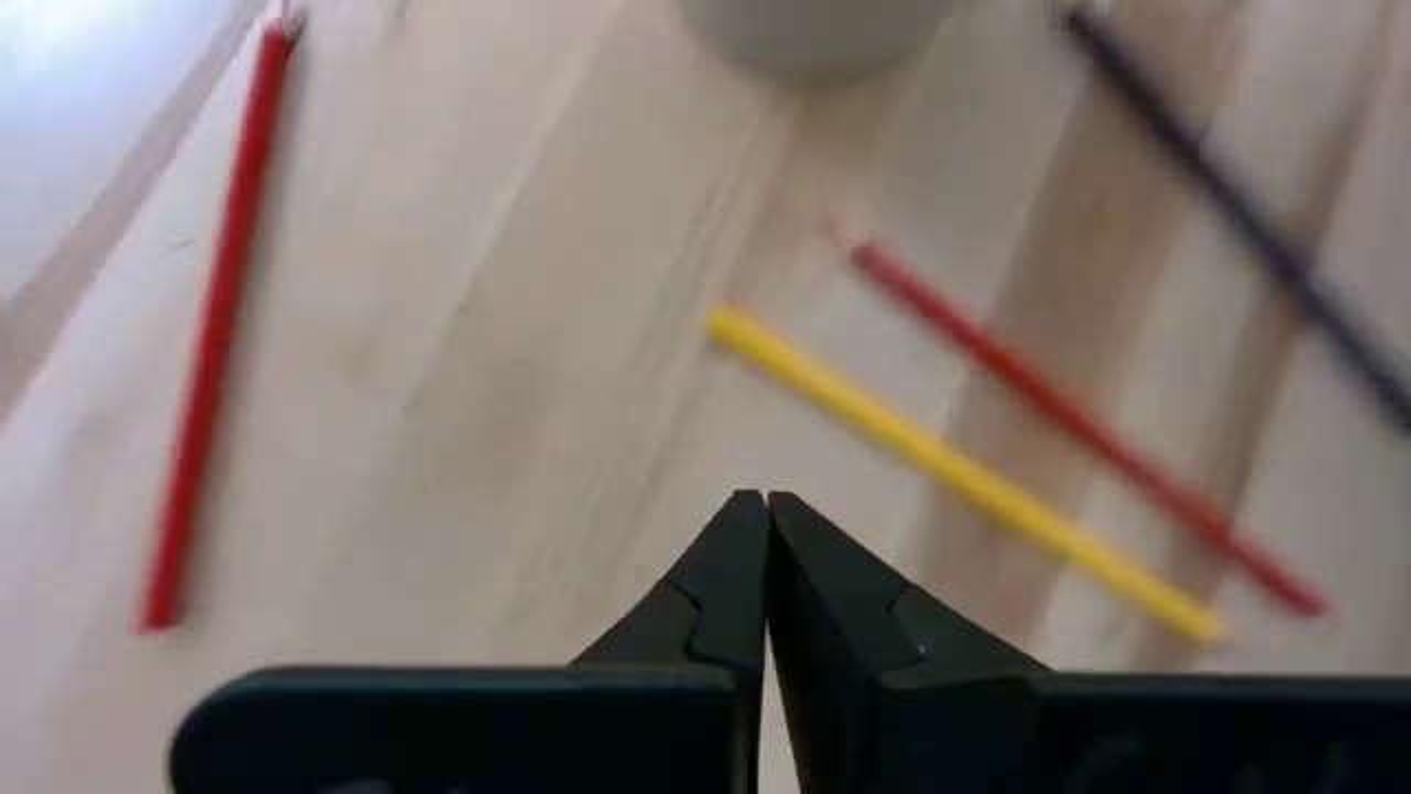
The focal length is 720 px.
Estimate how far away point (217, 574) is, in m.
0.178
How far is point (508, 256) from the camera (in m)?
0.195
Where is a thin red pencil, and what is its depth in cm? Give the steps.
Location: (1198, 514)
Edge pixels: (856, 247), (1321, 611)
Size in the image = √((1321 - 856)² + (611 - 247)²) = 591 px
True size ≈ 16.6 cm
Distance from the camera = focal length · true size / size in the image = 720 · 16.6 / 591 = 20.2 cm
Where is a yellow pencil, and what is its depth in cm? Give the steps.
Location: (741, 334)
Edge pixels: (713, 317), (1220, 637)
Size in the image = √((1220 - 713)² + (637 - 317)²) = 600 px
True size ≈ 16.4 cm
Distance from the camera = focal length · true size / size in the image = 720 · 16.4 / 600 = 19.7 cm
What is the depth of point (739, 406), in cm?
19.4
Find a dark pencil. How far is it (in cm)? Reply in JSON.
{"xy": [1370, 356], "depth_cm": 21.1}
